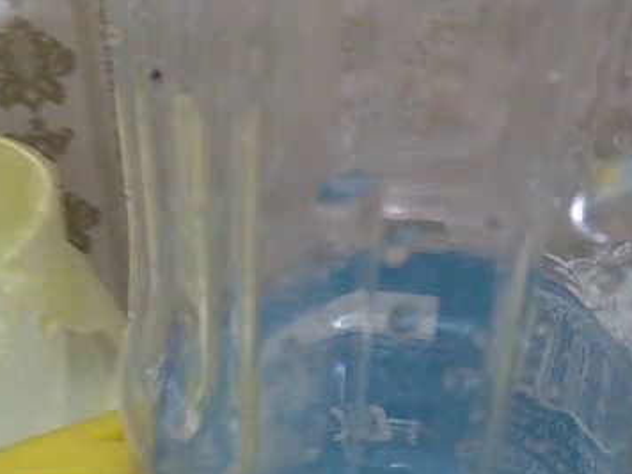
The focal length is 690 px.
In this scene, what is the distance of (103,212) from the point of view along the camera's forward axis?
608 mm

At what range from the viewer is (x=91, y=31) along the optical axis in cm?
53.4

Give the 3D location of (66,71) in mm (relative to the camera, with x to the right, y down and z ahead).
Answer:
(-191, -128, 544)

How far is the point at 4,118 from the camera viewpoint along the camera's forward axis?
0.548m

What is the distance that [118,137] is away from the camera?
58.1 centimetres

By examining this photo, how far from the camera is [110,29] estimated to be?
537 millimetres

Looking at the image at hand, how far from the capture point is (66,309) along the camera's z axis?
12.16 inches

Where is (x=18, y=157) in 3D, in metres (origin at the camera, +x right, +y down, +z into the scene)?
(-0.153, -0.042, 0.373)

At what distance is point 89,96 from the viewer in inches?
21.97

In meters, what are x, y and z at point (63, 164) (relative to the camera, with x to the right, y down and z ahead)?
(-0.203, -0.060, 0.579)

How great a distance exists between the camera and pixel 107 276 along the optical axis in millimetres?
638

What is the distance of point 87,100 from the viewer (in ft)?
1.835
